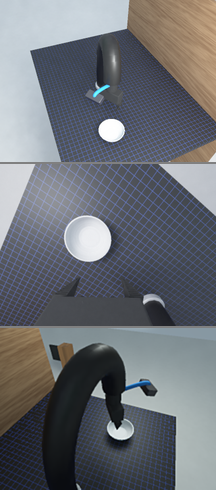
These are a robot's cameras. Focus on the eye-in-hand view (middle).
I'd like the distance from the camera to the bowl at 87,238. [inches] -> Roughly 11.3 in
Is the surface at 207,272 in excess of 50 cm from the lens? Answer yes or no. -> No
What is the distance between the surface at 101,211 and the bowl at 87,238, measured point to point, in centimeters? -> Roughly 8.9 cm
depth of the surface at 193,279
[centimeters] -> Roughly 33.7 cm
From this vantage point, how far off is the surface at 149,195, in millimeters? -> Roughly 265 mm
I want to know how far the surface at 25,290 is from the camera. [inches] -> Roughly 13.2 in
